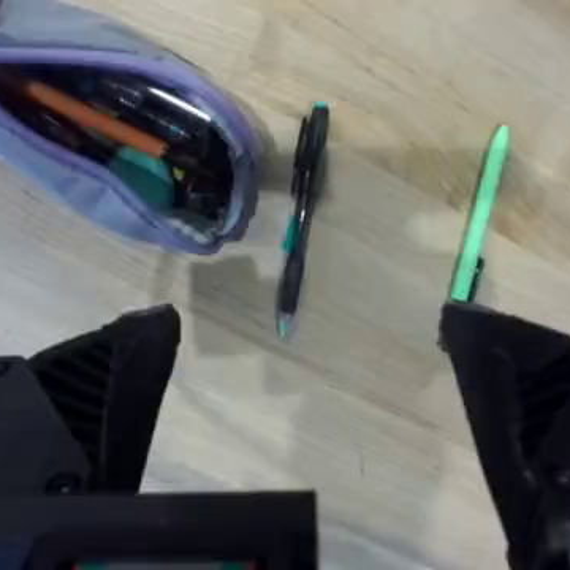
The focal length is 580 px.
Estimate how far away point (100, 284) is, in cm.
35.9
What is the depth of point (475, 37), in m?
0.35
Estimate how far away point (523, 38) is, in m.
0.35
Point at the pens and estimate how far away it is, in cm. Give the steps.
Location: (300, 214)
Edges: (285, 338), (318, 101)
Apparent size = √((318 - 285)² + (338 - 101)²) = 239 px
Real size ≈ 14.8 cm
Distance = focal length × real size / apparent size = 580 × 14.8 / 239 = 35.9 cm
